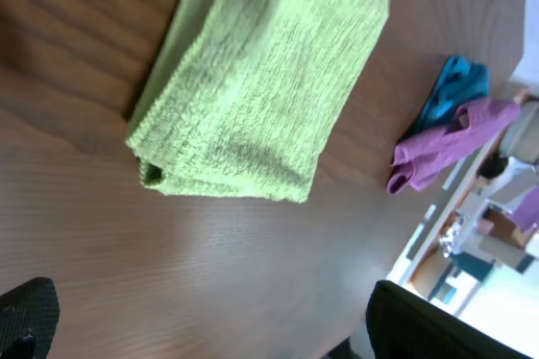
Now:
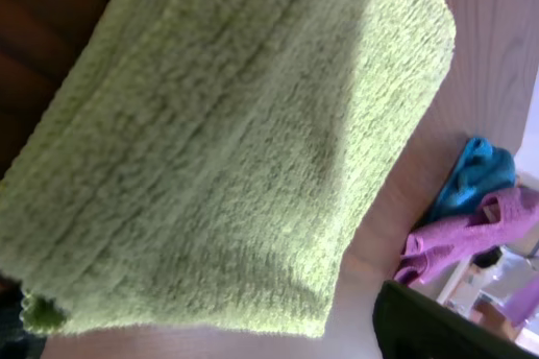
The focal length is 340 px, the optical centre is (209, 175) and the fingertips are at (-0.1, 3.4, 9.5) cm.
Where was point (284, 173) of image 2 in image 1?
[270, 101]
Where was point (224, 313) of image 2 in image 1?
[242, 176]
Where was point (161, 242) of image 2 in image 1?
[207, 138]
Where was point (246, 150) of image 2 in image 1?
[246, 90]
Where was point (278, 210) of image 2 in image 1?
[268, 122]
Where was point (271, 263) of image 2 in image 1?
[267, 153]
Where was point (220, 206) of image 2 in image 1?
[234, 121]
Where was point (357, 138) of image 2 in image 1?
[320, 74]
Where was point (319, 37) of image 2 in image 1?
[283, 18]
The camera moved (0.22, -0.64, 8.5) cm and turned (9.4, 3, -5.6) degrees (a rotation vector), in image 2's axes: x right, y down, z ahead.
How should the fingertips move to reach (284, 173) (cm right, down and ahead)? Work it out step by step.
Match in image 1: (270, 101)
Lens distortion: small
Corrected for the turn = (270, 101) rotated by (-9.4, -3, 5.6) degrees = (255, 163)
Disparity in x = 255 - 284 = -29 px
Pixels from centre = 255 - 209 = 46 px
Depth = (focal length * move right - pixels from centre * move ahead) / disparity = (340 * 0.22 - 46 * 8.5) / (-29) = (74.8 - 391) / (-29) = -316.2 / (-29) = 10.9 cm
Right of the camera = (x - centre x) * depth / focal length = (284 - 209) * 10.9 / 340 = 2.4 cm
Down from the camera = (y - centre y) * depth / focal length = (173 - 175) * 10.9 / 340 = -0.1 cm
From the fingertips = (right, down, depth) - fingertips = (2.4, -0.1, 10.9) - (-0.1, 3.4, 9.5) = (2.5, -3.5, 1.4) cm
Would closing now pinch that exact spot? no
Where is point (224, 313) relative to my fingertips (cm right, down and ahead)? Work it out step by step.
Match in image 1: (242, 176)
Lens distortion: small
Corrected for the turn = (242, 176) rotated by (-9.4, -3, 5.6) degrees = (221, 235)
Disparity in y = 235 - 313 = -78 px
Pixels from centre = 235 - 175 = 60 px
Depth = (focal length * move down - pixels from centre * move ahead) / disparity = (340 * (-0.64) - 60 * 8.5) / (-78) = (-217.6 - 510) / (-78) = -727.6 / (-78) = 9.3 cm
Right of the camera = (x - centre x) * depth / focal length = (224 - 209) * 9.3 / 340 = 0.4 cm
Down from the camera = (y - centre y) * depth / focal length = (313 - 175) * 9.3 / 340 = 3.8 cm
From the fingertips = (right, down, depth) - fingertips = (0.4, 3.8, 9.3) - (-0.1, 3.4, 9.5) = (0.5, 0.4, -0.2) cm
Would closing now pinch that exact spot? yes
